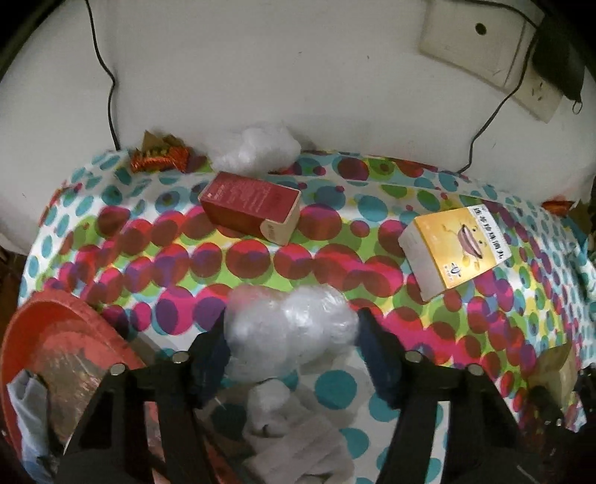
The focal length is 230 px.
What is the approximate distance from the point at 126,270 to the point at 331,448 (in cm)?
17.9

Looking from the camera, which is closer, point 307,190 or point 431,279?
point 431,279

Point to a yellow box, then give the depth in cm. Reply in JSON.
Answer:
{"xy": [453, 248], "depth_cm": 12.1}

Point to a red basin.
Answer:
(48, 335)

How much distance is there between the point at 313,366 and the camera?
0.12 metres

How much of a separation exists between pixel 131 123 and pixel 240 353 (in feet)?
0.78

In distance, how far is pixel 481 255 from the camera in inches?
4.69

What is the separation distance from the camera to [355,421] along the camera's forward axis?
10.3 centimetres

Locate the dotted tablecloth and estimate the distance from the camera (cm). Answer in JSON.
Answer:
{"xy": [260, 261], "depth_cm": 14.8}

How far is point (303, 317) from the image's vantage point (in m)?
0.10

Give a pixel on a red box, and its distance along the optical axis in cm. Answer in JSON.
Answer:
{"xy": [249, 206], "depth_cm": 13.4}

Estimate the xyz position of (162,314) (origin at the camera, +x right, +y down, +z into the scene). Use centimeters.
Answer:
(-8.9, 4.1, 13.0)

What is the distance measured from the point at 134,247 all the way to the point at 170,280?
5.0 centimetres

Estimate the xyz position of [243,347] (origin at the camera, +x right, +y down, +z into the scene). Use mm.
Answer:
(-23, 41, 93)

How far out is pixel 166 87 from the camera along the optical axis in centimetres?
13.5

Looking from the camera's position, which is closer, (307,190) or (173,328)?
(173,328)

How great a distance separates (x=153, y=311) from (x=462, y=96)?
29.1 centimetres

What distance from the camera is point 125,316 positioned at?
12.6 centimetres

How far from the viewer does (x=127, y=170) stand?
0.18 meters

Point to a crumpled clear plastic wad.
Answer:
(290,330)

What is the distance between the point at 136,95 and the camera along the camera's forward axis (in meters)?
0.13

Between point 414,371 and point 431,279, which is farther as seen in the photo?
point 431,279
